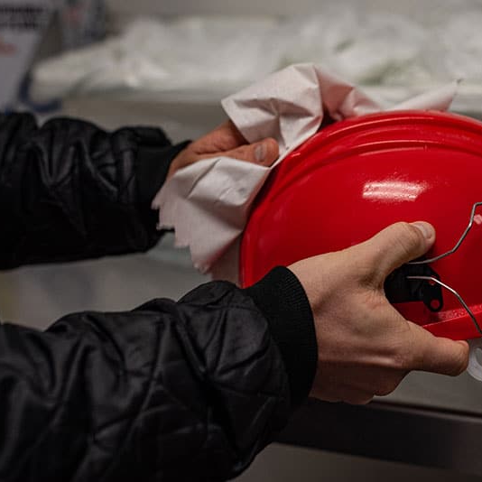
In this image, the depth of the crumpled white cloth is roughly 82.7 centimetres.
The picture puts the black knit cuff at (x=289, y=326) at a depth of 73.3 centimetres.
Of pixel (x=9, y=210) and pixel (x=431, y=154), the lower depth value goes to pixel (x=431, y=154).
Looking through the camera, pixel (x=281, y=96) is about 85.1 centimetres away.
